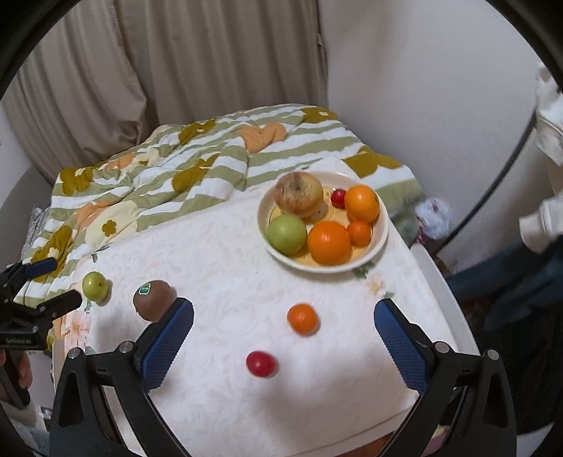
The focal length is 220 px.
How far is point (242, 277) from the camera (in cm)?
29.6
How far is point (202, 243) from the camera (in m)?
0.337
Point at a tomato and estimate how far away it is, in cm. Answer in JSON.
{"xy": [260, 364], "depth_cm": 20.4}
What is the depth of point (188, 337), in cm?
24.6
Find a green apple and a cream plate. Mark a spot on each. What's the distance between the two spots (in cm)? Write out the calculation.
Green apple: at (287, 229), depth ≈ 27.2 cm
Cream plate: at (382, 243), depth ≈ 26.8 cm
Gap across the image ≈ 12.9 cm
Depth gap = 27.2 - 26.8 = 0.4 cm
Distance = √(gap across the image² + depth gap²) = √(12.9² + 0.4²) = 12.9 cm
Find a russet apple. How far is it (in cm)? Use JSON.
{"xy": [298, 193], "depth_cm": 29.7}
